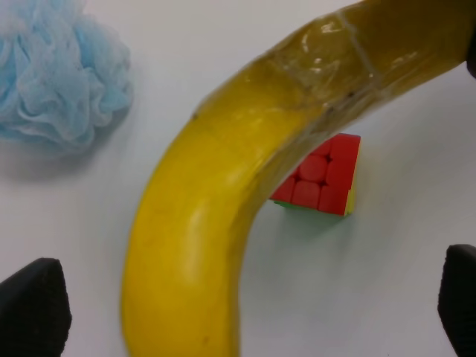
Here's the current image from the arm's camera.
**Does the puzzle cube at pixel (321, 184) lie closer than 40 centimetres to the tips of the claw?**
Yep

